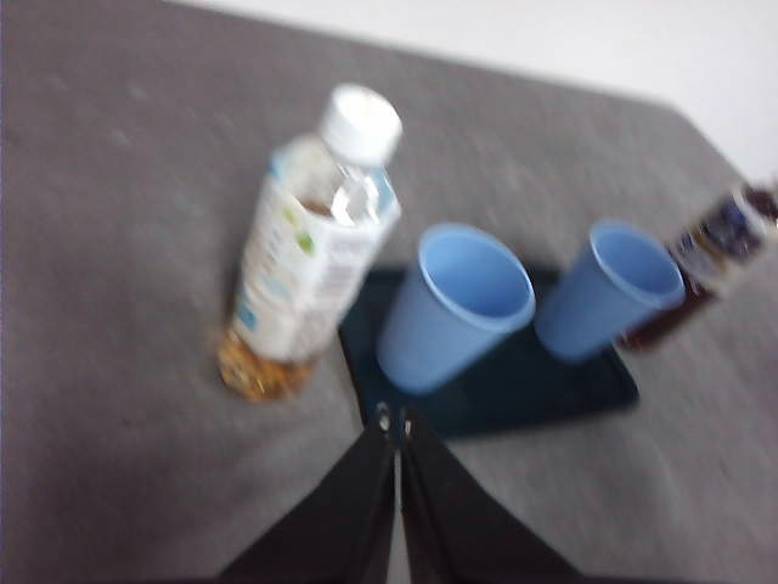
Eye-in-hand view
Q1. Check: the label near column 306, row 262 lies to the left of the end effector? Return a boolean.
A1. true

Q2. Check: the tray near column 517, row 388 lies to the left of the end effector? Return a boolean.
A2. false

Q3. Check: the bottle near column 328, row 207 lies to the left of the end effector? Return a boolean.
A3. true

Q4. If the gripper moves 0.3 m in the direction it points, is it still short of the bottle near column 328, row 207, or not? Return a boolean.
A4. false

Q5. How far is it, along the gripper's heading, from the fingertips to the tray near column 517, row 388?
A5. 11.6 in

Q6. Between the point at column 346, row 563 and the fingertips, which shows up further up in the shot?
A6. the fingertips

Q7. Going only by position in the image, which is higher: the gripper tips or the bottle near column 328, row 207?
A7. the bottle near column 328, row 207

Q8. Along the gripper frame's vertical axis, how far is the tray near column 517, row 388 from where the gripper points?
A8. down by 6.4 in

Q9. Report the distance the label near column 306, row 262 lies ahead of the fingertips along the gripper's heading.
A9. 5.8 in

